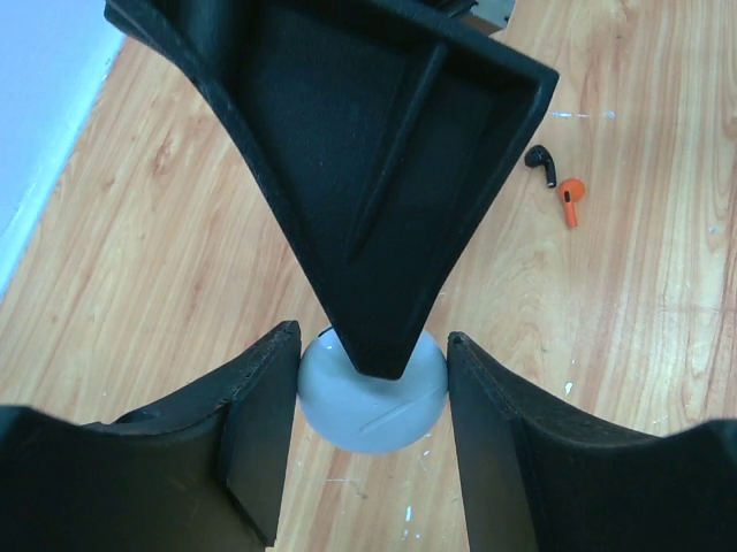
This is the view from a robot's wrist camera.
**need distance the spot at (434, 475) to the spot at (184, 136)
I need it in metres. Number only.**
0.398

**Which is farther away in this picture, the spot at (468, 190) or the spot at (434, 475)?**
spot at (434, 475)

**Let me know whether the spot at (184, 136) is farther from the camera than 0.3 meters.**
Yes.

